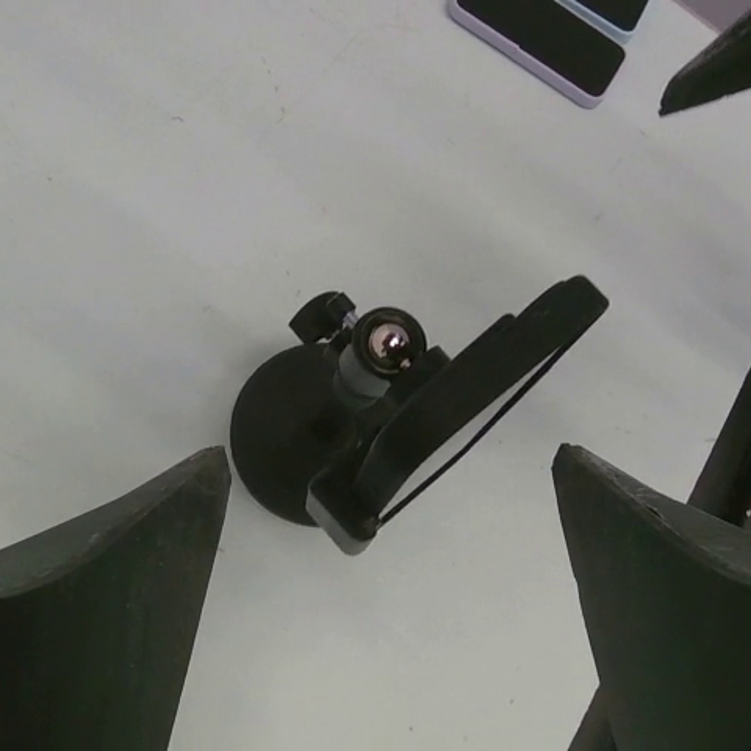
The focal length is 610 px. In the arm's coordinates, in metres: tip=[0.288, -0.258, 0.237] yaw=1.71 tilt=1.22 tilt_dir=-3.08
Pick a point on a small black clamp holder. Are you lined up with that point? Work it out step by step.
Small black clamp holder: at (337, 421)
Where the gripper would land if it went straight down: (387, 458)
Error right in the picture ≈ 0.009 m (measured parallel to the ground, though from here the point appears left of the landing spot)
Error up in the picture ≈ 0.062 m
Picture right, in the arm's axes = (cos(yaw), sin(yaw)) = (cos(1.71), sin(1.71)) = (-0.139, 0.990)
Picture up, in the arm's axes = (-sin(yaw), cos(yaw)) = (-0.990, -0.139)
Move = error right × picture right + error up × picture up = 0.009 × (-0.139, 0.990) + 0.062 × (-0.990, -0.139) = (-0.063, 0.000) m
Target = tip + move = (0.288, -0.258) + (-0.063, 0.000) = (0.225, -0.258) m
Distance to move = √((-0.063)² + 0.000²) = 0.063 m
Lined up (within 0.02 m)? 0.063 ≥ 0.02, so no
